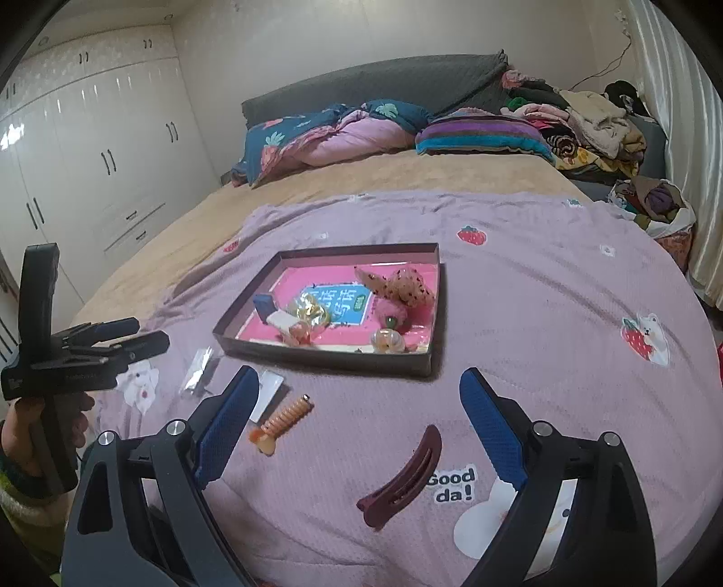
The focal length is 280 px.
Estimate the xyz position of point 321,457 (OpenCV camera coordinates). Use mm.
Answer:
(-37, 158, 238)

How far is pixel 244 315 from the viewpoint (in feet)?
1.418

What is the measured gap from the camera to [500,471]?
0.227 ft

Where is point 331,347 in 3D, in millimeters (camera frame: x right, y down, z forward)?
(-35, 65, 352)

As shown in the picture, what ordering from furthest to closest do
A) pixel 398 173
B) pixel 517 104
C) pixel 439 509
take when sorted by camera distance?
1. pixel 517 104
2. pixel 398 173
3. pixel 439 509

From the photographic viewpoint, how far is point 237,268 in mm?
555

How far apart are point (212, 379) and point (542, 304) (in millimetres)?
469

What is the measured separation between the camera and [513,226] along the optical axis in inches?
18.91

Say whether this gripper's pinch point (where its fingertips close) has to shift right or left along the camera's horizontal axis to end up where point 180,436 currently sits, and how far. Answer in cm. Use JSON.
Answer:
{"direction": "left", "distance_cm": 5.5}

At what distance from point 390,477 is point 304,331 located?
20.2cm

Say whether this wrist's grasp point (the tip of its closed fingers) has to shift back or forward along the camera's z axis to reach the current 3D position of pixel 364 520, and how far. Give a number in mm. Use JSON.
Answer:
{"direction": "forward", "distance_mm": 40}

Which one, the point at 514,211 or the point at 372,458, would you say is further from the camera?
the point at 514,211

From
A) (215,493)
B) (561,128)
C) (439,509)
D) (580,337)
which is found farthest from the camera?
(561,128)

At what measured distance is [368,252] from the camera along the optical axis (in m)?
0.476

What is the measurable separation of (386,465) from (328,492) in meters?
0.060

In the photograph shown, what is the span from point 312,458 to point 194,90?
10.858 feet

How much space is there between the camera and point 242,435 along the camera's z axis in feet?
0.876

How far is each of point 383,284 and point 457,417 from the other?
0.187m

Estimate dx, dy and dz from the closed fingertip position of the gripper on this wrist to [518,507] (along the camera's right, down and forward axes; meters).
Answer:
(0.036, 0.013, -0.087)

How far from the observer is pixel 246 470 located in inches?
9.16

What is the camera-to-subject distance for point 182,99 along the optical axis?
1887 mm

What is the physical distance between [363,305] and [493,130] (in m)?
1.069

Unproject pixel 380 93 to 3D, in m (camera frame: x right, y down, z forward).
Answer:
(0.156, -1.484, 1.625)

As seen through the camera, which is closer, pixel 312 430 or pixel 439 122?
pixel 312 430

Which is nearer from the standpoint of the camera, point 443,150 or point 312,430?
point 312,430

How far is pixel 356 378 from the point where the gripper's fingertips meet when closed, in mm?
182

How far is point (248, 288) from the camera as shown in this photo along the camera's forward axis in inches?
17.74
